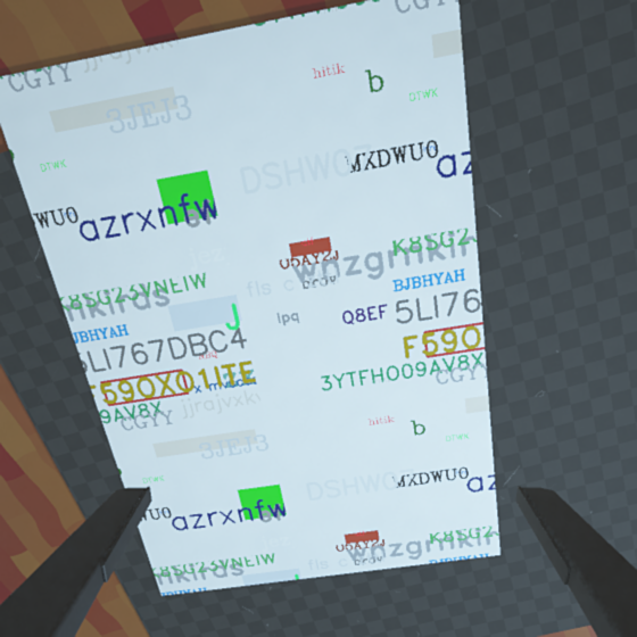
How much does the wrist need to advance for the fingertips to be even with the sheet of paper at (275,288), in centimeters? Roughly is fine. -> 12 cm
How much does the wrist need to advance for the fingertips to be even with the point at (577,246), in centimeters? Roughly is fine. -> 12 cm
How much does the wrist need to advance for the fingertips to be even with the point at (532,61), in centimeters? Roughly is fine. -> 12 cm
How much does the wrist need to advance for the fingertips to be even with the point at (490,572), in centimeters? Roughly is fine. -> 12 cm
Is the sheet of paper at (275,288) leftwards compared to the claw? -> Yes
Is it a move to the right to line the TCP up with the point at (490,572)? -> Yes
